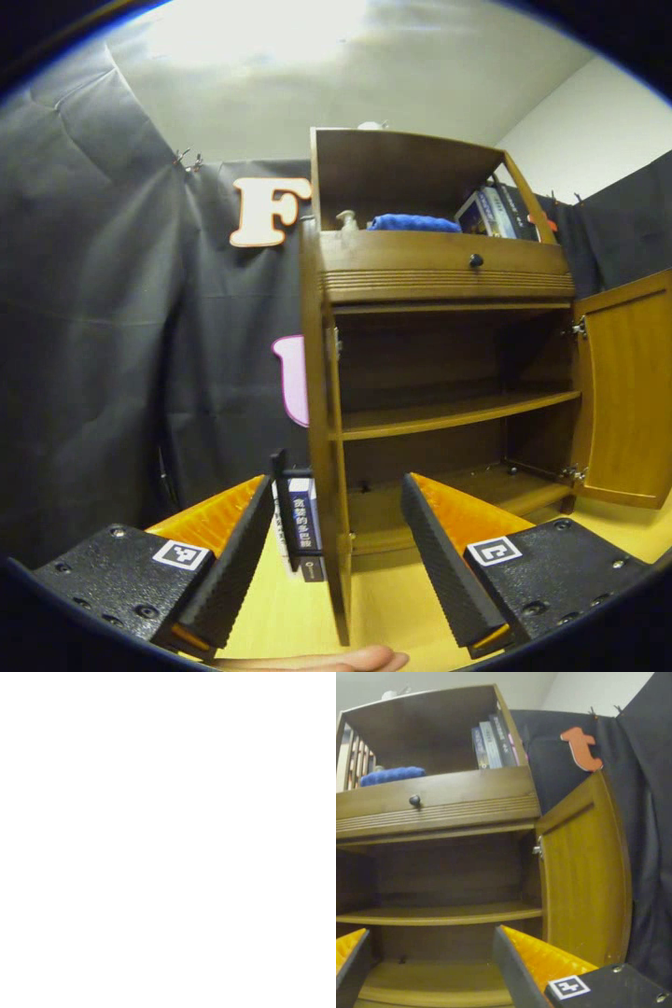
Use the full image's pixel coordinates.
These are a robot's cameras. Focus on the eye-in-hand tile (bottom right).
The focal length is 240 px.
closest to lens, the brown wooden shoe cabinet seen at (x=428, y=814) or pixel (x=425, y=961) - The brown wooden shoe cabinet seen at (x=428, y=814).
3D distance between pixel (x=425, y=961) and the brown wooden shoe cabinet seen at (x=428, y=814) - 0.660 m.
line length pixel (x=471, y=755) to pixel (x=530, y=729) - 0.388 m.
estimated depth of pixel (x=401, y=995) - 0.454 m.
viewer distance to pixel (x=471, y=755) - 1.023 m.
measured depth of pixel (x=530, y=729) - 1.123 m.
